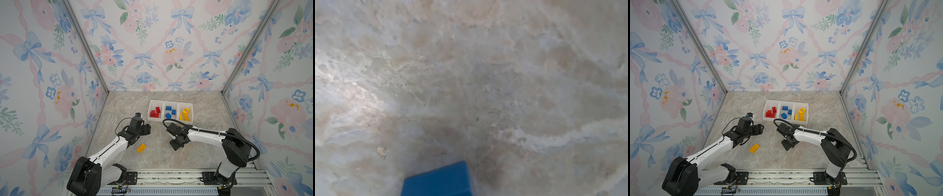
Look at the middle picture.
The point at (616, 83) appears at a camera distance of ten centimetres.
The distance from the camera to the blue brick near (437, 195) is eight centimetres.
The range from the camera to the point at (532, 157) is ten centimetres.
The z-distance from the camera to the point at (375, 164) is nine centimetres.
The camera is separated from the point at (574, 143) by ten centimetres.
